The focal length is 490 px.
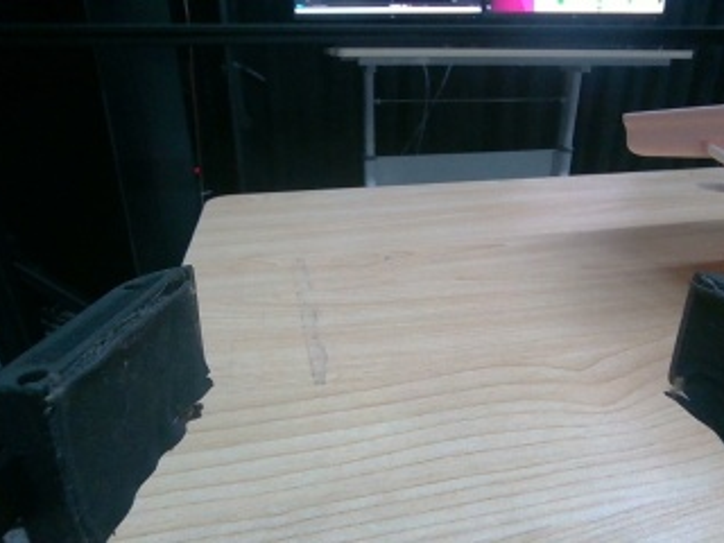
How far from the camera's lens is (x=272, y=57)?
1.277 meters

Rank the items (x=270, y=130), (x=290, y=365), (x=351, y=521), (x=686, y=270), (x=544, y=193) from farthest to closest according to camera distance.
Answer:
(x=270, y=130)
(x=544, y=193)
(x=686, y=270)
(x=290, y=365)
(x=351, y=521)

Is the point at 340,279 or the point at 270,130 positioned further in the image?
the point at 270,130

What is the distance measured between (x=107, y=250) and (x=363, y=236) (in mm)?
987

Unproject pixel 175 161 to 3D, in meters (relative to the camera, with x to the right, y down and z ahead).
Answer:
(-0.406, -0.240, 1.089)

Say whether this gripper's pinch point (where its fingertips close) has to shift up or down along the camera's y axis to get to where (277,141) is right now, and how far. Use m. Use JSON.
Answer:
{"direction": "up", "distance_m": 0.362}

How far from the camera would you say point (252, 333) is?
0.272m

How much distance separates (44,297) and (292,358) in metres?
0.802

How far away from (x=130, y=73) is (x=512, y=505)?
1.085 m

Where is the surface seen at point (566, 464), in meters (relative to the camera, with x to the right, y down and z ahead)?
(0.077, 0.073, 0.179)

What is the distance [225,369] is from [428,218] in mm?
257

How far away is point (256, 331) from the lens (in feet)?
0.898

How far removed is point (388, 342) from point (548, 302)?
10.9cm

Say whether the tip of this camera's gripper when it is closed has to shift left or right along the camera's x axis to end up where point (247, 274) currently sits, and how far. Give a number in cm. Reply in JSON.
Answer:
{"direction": "left", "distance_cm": 9.5}

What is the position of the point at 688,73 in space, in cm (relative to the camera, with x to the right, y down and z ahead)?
(100.6, -61.0, 144.0)

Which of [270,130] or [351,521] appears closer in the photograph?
[351,521]

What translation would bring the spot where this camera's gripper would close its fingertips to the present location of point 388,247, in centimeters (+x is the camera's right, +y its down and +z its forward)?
(0.4, -2.5, 27.0)

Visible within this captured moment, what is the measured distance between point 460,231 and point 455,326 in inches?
6.08

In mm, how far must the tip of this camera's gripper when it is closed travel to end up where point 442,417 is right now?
110

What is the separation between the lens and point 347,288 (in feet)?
1.045

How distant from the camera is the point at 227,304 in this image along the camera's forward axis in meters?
0.303

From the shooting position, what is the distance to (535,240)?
390mm

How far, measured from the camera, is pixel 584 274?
33.0cm

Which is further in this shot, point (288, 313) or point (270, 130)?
point (270, 130)

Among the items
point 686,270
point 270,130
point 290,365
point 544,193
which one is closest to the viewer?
point 290,365

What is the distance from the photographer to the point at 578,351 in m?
0.246

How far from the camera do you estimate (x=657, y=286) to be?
0.312 metres
